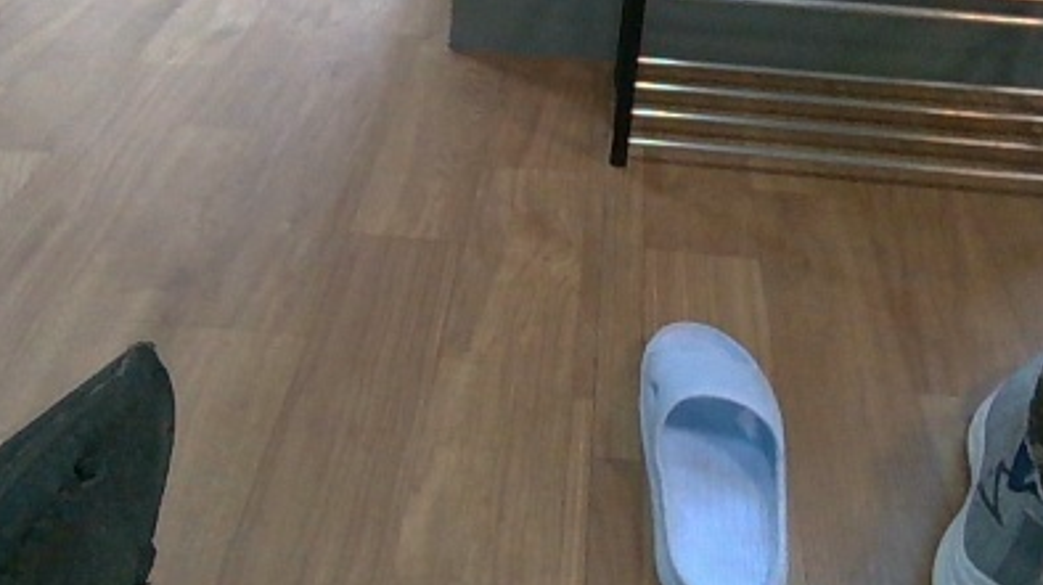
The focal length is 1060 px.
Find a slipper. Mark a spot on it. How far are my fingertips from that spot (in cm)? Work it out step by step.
Where the fingertips would meet: pixel (589, 380), depth ≈ 10.2 cm
Slipper: pixel (713, 435), depth ≈ 71.7 cm
Forward = object depth − fingertip depth = 71.7 − 10.2 = 61.5 cm
Right of the fingertips ≈ 13.8 cm
Down from the fingertips ≈ 16.7 cm
Distance = √(forward² + right² + down²) = √(61.5² + 13.8² + 16.7²) = 65.2 cm
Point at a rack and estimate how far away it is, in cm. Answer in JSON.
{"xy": [925, 131], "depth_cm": 109.6}
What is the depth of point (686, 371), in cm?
73.3
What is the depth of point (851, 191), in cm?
99.8
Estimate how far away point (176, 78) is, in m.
1.20
